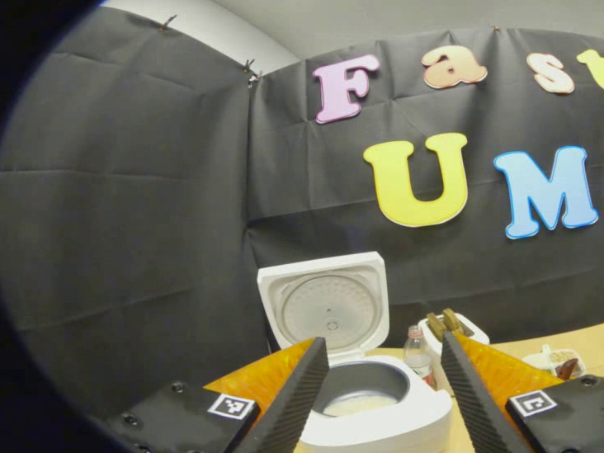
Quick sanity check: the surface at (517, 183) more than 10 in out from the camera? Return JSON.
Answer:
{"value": true}
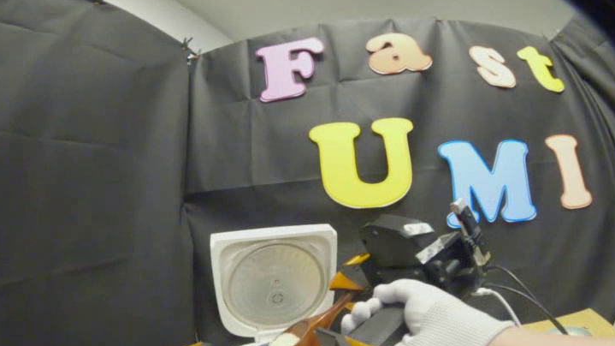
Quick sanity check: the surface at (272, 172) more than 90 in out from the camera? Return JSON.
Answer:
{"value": false}
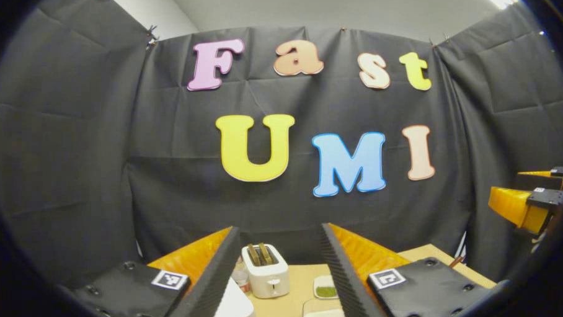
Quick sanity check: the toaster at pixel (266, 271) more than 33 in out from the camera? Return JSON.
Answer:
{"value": false}
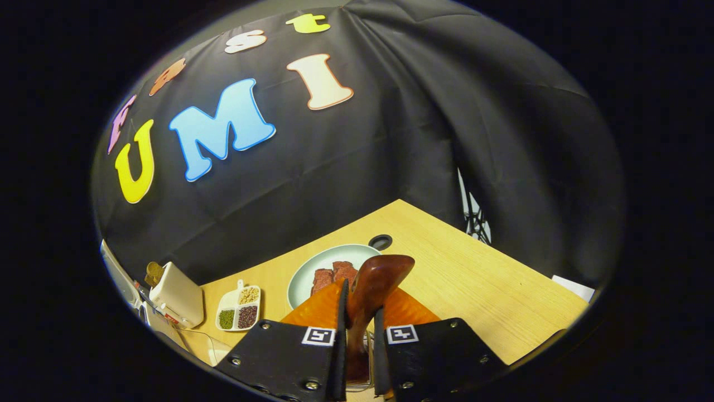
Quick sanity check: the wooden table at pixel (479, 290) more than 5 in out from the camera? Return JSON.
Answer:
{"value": true}
